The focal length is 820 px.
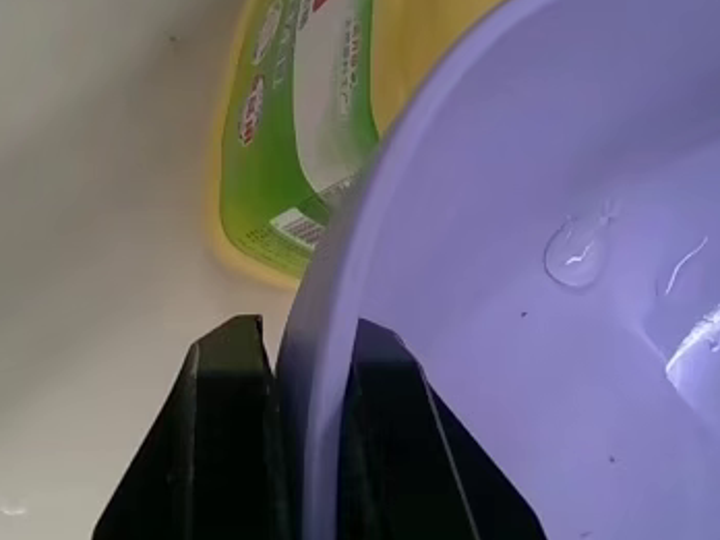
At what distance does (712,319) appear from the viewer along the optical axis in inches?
5.88

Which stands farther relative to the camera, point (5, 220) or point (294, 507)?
point (5, 220)

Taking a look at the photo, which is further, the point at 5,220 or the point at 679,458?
the point at 5,220

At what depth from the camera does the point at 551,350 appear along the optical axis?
14.1 cm

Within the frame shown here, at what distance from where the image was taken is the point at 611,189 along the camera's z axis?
136mm

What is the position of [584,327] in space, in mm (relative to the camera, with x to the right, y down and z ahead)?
(37, 10, 142)

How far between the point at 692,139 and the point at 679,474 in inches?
2.24

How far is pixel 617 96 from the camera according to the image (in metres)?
0.119

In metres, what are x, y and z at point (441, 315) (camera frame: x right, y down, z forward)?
(0.012, 0.007, 0.131)

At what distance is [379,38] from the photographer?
7.08 inches

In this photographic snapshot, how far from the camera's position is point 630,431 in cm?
14.5

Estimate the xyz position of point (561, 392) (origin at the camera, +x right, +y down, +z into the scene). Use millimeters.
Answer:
(33, 20, 142)

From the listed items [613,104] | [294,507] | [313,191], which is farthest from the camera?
[313,191]

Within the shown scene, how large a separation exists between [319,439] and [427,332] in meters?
0.060

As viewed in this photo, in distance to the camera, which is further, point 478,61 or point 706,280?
point 706,280

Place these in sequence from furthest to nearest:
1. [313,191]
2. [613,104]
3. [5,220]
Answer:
[5,220]
[313,191]
[613,104]

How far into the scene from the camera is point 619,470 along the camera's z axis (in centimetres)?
14.4

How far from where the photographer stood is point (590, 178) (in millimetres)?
132

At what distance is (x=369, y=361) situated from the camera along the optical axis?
75 millimetres

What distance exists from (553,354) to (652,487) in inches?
1.14
